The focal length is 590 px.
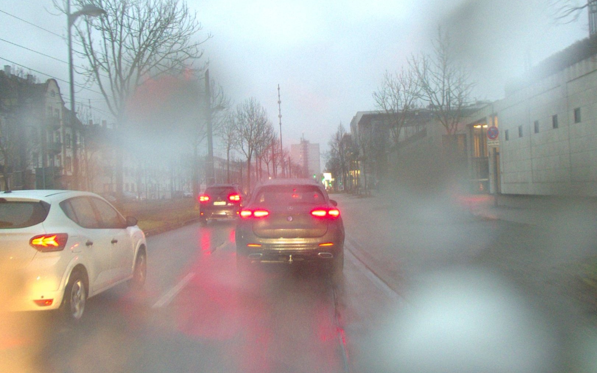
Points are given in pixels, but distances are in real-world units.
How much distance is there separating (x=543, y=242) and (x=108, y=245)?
8930mm

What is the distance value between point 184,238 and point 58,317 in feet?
10.6

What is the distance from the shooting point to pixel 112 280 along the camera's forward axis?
7.69 m

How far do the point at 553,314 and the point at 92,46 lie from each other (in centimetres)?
1781

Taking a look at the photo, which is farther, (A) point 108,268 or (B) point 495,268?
(B) point 495,268

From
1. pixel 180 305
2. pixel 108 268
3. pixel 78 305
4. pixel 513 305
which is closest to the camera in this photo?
pixel 78 305

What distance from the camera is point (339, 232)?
935 cm

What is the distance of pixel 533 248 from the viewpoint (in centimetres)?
1157

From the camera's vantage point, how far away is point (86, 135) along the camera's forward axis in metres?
47.4

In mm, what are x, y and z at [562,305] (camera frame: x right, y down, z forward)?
(3025, 1300, 6836)

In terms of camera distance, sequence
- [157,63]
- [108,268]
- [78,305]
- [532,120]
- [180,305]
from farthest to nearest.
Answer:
1. [532,120]
2. [157,63]
3. [180,305]
4. [108,268]
5. [78,305]

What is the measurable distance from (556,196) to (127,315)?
25.2 meters

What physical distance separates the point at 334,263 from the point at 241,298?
5.01 ft

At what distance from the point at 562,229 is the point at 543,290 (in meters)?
7.44

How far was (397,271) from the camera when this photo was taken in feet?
32.0

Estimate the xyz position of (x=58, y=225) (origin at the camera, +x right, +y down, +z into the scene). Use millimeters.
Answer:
(-2555, 394, 6337)

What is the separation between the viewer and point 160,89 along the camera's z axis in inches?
883

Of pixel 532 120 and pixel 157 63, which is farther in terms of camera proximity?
pixel 532 120

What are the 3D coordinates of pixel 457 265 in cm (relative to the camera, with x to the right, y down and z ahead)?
(274, 129, 1025)

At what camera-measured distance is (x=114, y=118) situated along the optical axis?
68.2 ft

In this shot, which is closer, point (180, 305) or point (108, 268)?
point (108, 268)

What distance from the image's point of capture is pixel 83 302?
640 cm

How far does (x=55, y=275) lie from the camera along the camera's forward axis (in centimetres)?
598
